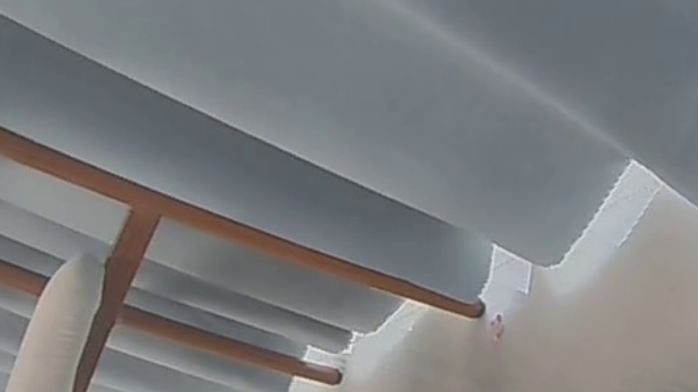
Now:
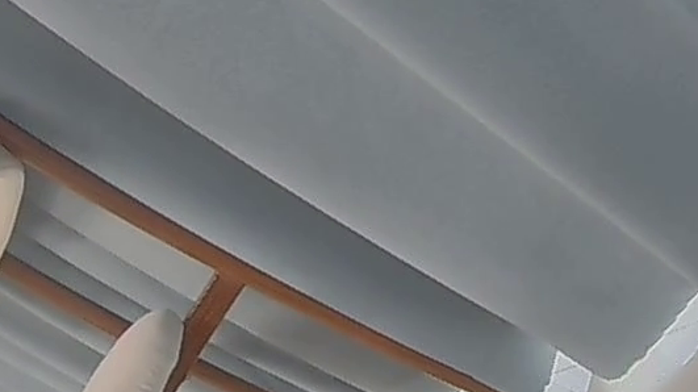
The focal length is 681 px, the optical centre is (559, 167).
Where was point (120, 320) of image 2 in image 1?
[43, 278]
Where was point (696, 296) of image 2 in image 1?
[629, 168]
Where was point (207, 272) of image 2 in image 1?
[121, 210]
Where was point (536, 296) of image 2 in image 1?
[463, 187]
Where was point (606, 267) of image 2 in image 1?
[530, 149]
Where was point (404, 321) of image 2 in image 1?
[331, 233]
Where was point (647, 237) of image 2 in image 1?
[563, 100]
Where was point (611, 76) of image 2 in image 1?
out of view
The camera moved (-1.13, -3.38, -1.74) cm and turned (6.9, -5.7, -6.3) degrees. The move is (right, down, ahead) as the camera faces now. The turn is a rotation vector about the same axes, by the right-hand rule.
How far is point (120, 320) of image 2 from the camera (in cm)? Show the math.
In image 1: (43, 278)
Lens distortion: too large to triangulate
Depth by eye ~ 77.5 cm
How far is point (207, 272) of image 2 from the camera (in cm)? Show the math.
In image 1: (121, 210)
Lens distortion: too large to triangulate
Depth by eye ~ 67.3 cm
